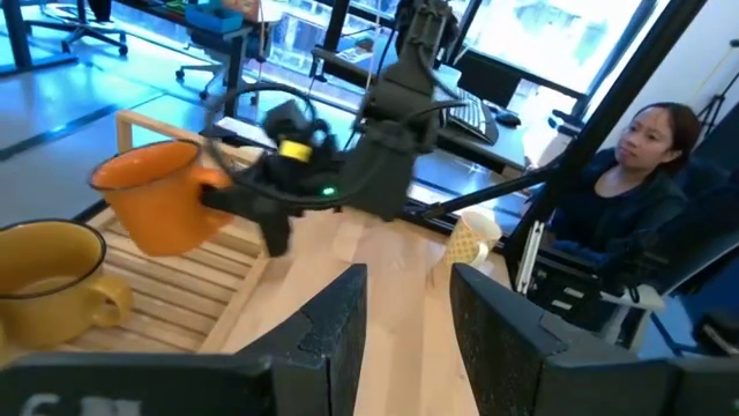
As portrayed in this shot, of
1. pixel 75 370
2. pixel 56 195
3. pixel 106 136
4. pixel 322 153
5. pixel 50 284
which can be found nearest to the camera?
pixel 75 370

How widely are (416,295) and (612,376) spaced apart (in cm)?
63.8

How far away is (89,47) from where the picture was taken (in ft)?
10.30

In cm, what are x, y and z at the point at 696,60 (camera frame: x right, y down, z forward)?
(213.5, -100.0, 244.0)

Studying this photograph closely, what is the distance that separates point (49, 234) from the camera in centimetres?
41.7

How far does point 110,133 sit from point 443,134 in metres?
2.17

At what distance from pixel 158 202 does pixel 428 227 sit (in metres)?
0.59

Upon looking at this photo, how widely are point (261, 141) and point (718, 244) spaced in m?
1.45

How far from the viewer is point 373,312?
602 mm

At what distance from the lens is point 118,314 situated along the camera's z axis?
42.0 centimetres

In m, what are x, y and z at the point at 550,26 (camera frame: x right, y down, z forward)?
(1.549, -1.628, 3.238)

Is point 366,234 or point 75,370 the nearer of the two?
point 75,370

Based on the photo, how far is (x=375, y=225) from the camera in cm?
79.6

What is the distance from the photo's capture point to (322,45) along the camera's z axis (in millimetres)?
1266

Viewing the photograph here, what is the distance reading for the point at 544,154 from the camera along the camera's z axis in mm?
2671

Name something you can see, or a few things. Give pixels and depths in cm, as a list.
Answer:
- person (647, 173): 117.5 cm

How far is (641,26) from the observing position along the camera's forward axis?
10.125ft

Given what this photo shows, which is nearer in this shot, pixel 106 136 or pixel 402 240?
pixel 402 240
